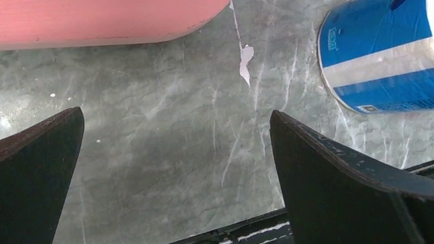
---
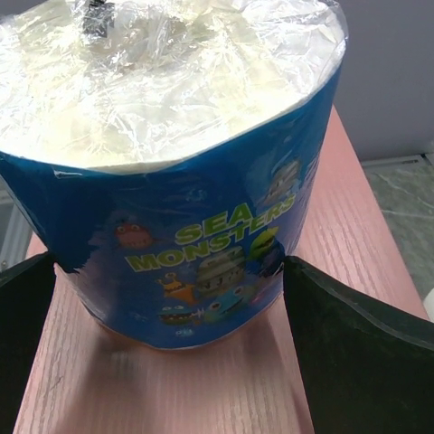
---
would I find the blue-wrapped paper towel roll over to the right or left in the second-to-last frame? Right.
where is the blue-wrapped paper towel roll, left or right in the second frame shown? Left.
